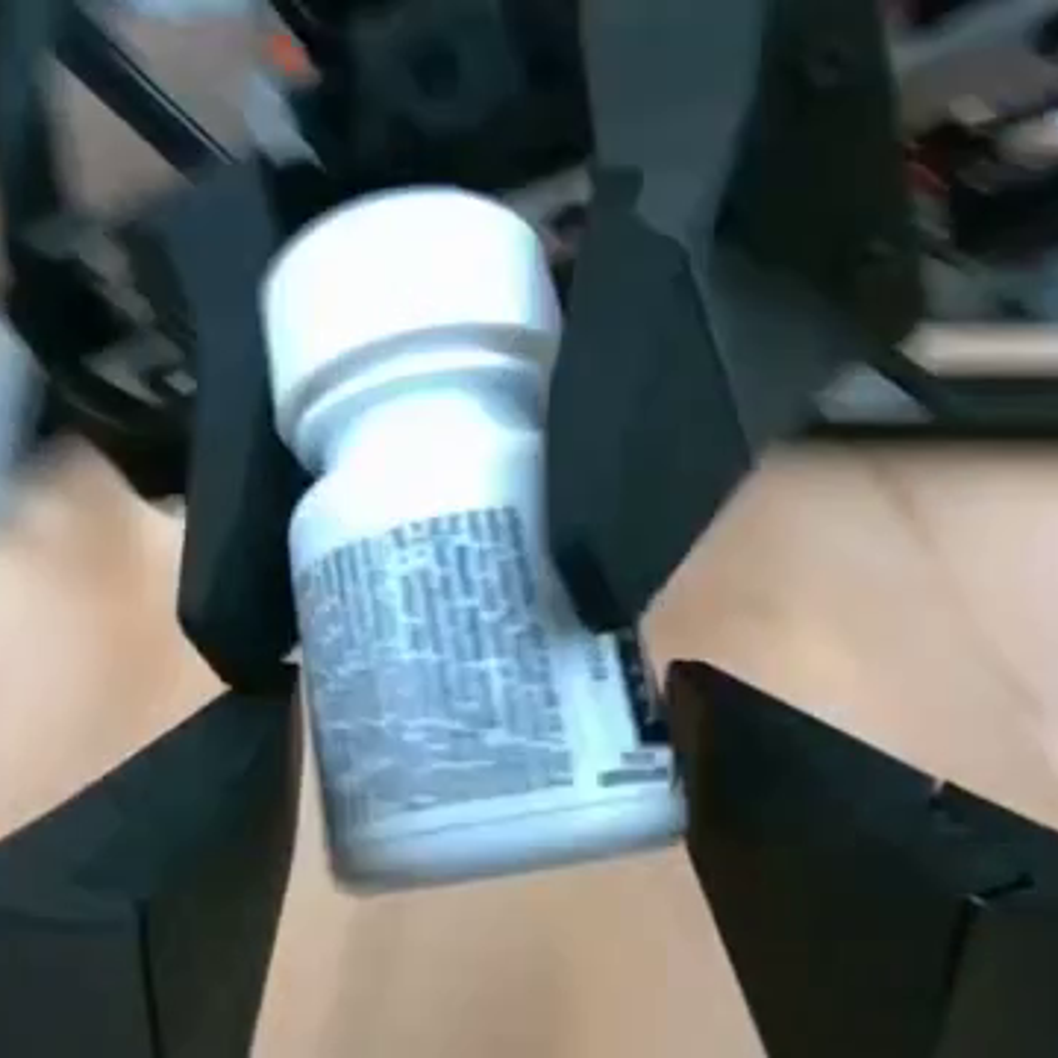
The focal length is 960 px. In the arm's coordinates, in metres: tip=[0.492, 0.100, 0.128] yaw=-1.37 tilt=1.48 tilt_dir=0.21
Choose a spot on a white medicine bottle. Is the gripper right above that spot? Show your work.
White medicine bottle: at (456, 648)
Spot straight below the gripper: (483, 696)
Error right in the picture ~ -0.004 m
Error up in the picture ~ -0.020 m, ignoring height (the point only appears above the landing spot because of the viewpoint)
Picture right, in the arm's axes = (cos(yaw), sin(yaw)) = (cos(-1.37), sin(-1.37)) = (0.199, -0.980)
Picture up, in the arm's axes = (-sin(yaw), cos(yaw)) = (0.980, 0.199)
Move = error right * picture right + error up * picture up = -0.004 * (0.199, -0.980) + (-0.020) * (0.980, 0.199) = (-0.020, 0.000) m
Goal = tip + move = (0.492, 0.100) + (-0.020, 0.000) = (0.472, 0.100) m
Distance to move = sqrt((-0.020)**2 + 0.000**2) = 0.02000 m
Lined up (within 0.02 m)? 0.02000 >= 0.02, so no
